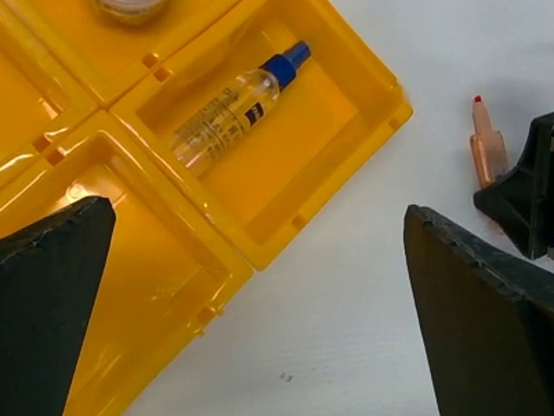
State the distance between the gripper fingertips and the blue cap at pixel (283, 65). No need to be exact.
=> approx. 236 mm
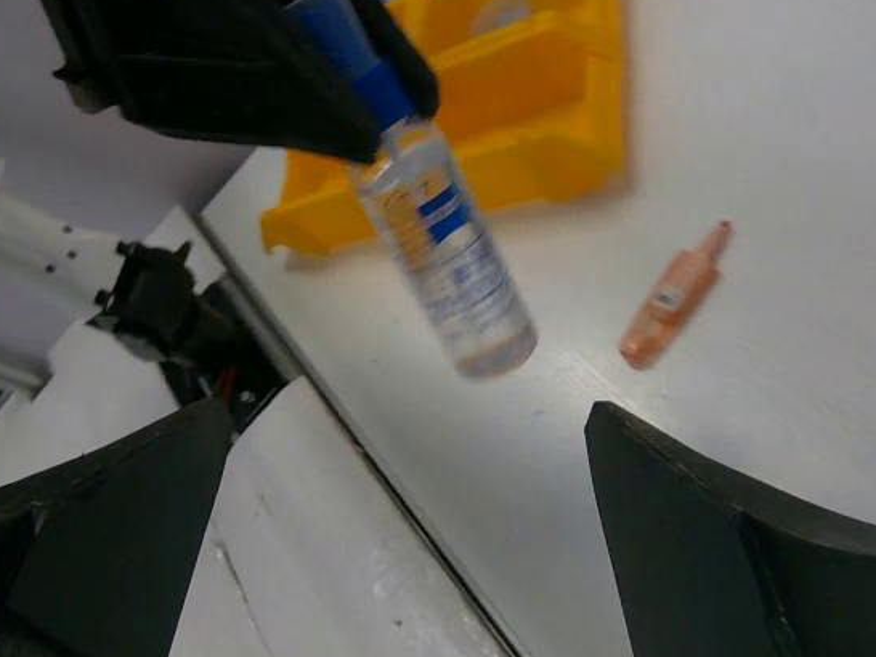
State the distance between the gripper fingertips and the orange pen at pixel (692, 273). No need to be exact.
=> approx. 313 mm
